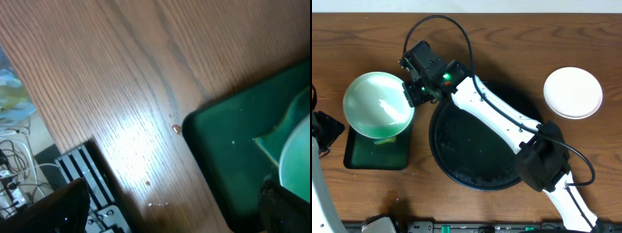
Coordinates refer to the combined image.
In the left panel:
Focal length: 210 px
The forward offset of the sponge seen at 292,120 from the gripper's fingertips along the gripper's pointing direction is 17.4 centimeters.
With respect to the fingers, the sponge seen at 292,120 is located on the right.
